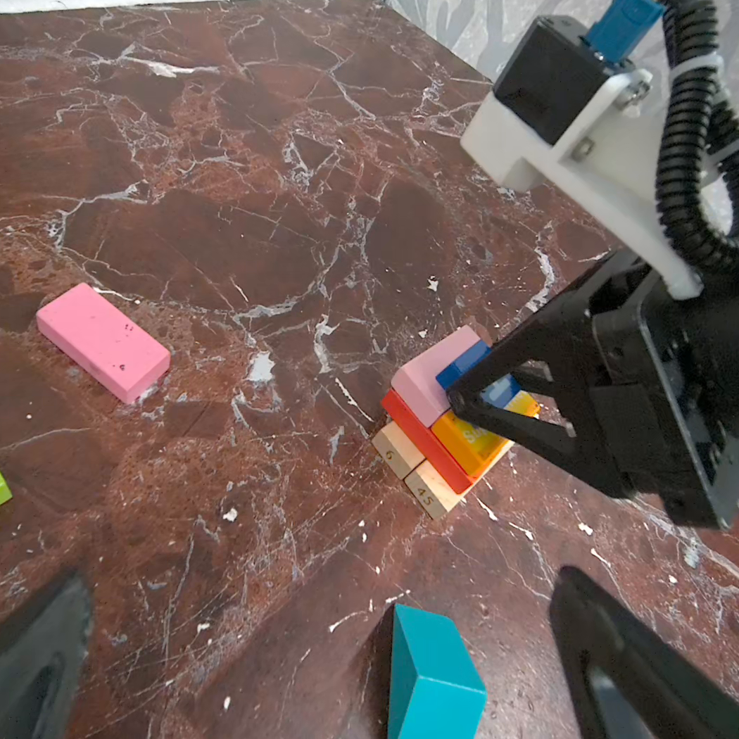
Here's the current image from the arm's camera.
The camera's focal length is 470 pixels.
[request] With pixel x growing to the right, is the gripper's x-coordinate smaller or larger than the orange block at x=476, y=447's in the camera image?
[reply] smaller
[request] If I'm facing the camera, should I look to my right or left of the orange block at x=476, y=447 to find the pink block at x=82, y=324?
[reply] right
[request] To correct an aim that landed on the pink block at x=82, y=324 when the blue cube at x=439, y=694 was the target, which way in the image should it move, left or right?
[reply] right
